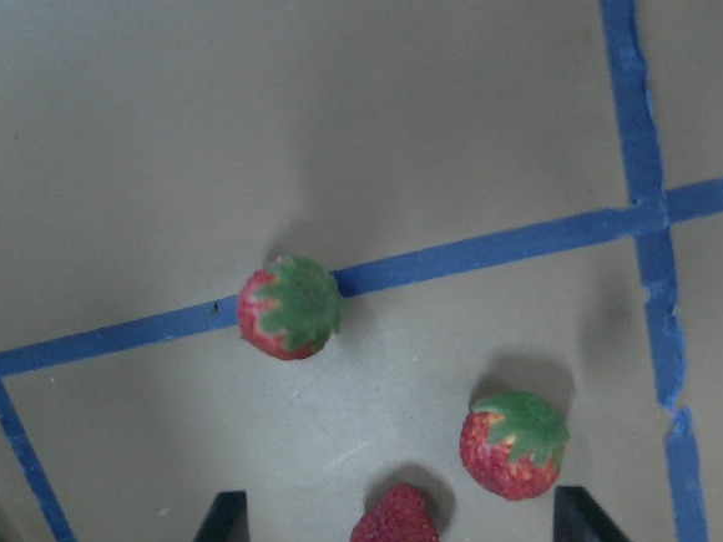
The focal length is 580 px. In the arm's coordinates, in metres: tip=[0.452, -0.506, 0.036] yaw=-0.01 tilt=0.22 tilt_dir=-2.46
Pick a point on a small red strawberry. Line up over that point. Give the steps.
Small red strawberry: at (291, 304)
Going straight down, the gripper lands at: (410, 440)
Gap right in the picture ≈ -0.031 m
Gap up in the picture ≈ 0.056 m
Picture right, in the arm's axes = (cos(yaw), sin(yaw)) = (cos(-0.01), sin(-0.01)) = (1.000, -0.010)
Picture up, in the arm's axes = (-sin(yaw), cos(yaw)) = (0.010, 1.000)
Move = gap right × picture right + gap up × picture up = -0.031 × (1.000, -0.010) + 0.056 × (0.010, 1.000) = (-0.030, 0.056) m
Goal = tip + move = (0.452, -0.506) + (-0.030, 0.056) = (0.422, -0.450) m
Length of the move = √((-0.030)² + 0.056²) = 0.064 m
Lined up already (within 0.02 m)? 0.064 ≥ 0.02, so no
